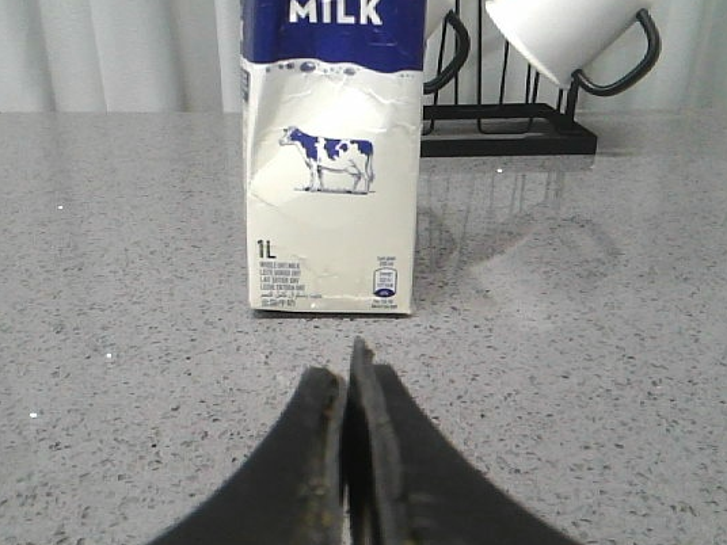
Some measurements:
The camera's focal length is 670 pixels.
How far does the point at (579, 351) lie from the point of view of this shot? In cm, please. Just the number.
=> 28.1
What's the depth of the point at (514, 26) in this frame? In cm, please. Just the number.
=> 48.2
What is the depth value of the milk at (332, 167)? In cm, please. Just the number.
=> 26.9
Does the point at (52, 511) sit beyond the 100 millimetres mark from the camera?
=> yes
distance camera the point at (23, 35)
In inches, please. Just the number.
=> 25.1
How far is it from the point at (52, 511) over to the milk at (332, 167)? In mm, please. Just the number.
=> 156
